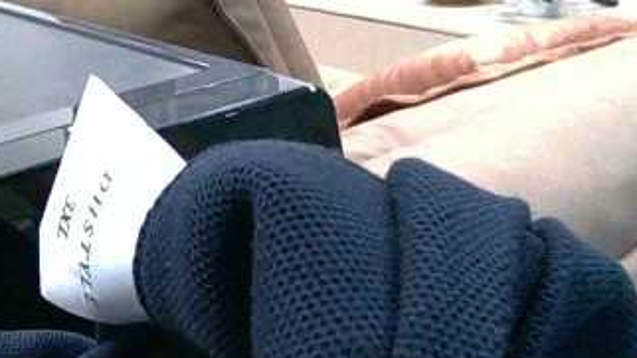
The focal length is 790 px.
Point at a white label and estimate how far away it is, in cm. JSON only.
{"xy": [115, 171], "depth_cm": 11.1}
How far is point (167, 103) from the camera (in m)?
0.320
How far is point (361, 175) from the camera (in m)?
0.079
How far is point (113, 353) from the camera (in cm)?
10.6
